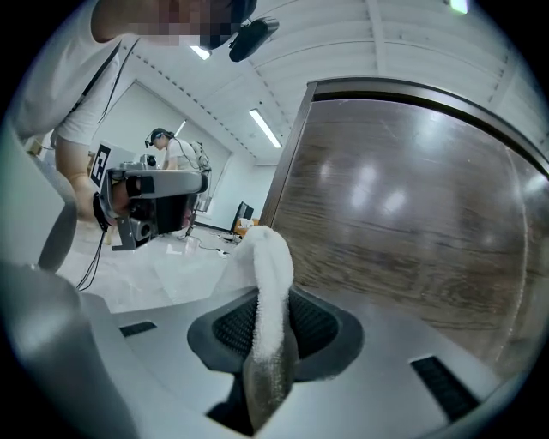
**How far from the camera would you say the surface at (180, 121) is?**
roughly 100.0 inches

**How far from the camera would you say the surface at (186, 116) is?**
roughly 101.0 inches

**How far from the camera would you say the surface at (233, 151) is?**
roughly 156.6 inches

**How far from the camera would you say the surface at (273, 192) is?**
roughly 6.5 inches

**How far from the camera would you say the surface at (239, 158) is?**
roughly 167.2 inches

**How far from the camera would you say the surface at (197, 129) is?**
roughly 117.9 inches

